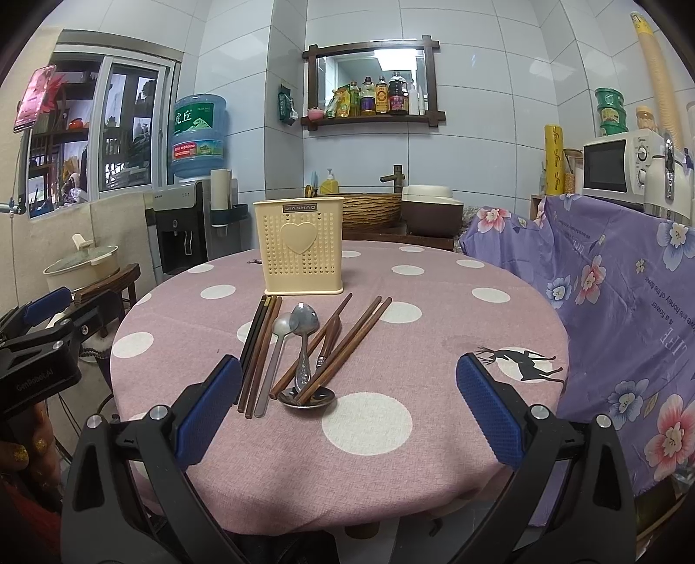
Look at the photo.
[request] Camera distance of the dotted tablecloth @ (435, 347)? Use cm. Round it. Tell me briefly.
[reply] 29 cm.
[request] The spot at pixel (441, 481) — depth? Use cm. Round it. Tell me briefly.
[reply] Estimated at 13 cm.
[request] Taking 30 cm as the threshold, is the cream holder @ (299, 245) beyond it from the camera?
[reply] Yes.
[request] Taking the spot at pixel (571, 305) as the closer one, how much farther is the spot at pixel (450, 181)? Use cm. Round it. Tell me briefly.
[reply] Approximately 61 cm.
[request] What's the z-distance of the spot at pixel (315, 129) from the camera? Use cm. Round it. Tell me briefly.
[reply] 135 cm, roughly.
